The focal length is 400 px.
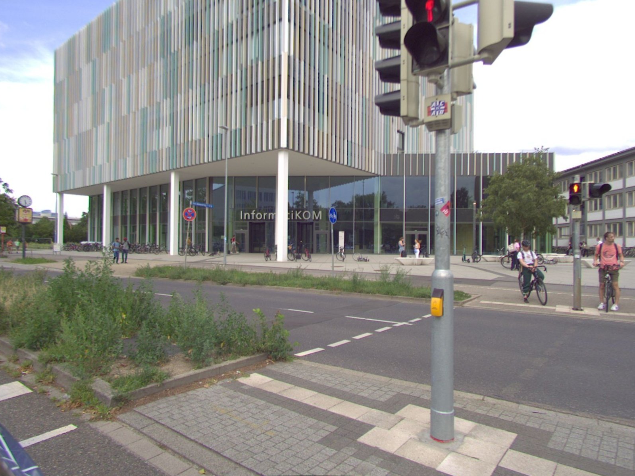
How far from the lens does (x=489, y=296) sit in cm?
1151

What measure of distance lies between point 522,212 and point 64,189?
5552 cm

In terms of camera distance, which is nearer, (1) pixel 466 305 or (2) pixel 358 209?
(1) pixel 466 305

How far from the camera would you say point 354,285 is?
1270 centimetres

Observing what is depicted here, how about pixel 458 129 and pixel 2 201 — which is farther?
pixel 2 201

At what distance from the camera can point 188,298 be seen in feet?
36.4

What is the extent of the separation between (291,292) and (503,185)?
12.6 metres

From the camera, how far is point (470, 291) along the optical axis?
12.1 meters

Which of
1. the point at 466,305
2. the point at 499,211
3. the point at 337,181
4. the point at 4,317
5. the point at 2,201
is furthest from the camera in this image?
the point at 2,201

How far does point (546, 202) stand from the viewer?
18965mm

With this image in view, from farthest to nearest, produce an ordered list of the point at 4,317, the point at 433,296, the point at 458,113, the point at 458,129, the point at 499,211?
1. the point at 499,211
2. the point at 433,296
3. the point at 4,317
4. the point at 458,129
5. the point at 458,113

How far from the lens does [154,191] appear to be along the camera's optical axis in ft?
171

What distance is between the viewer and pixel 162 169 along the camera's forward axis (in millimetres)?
38064

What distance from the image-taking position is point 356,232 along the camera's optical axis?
132 feet

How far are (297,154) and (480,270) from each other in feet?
56.3

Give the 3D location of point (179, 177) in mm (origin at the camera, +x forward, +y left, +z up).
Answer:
(41389, 14509, 6140)

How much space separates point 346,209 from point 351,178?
12.8 feet

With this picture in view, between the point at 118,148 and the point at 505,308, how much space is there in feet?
147

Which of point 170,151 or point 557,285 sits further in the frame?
point 170,151

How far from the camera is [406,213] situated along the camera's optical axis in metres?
40.0

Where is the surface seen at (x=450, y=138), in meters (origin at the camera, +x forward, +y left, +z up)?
(2.83, -0.95, 0.69)

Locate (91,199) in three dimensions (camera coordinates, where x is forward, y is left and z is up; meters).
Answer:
(59.32, 34.17, 5.65)

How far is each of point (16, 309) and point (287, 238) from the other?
928 inches
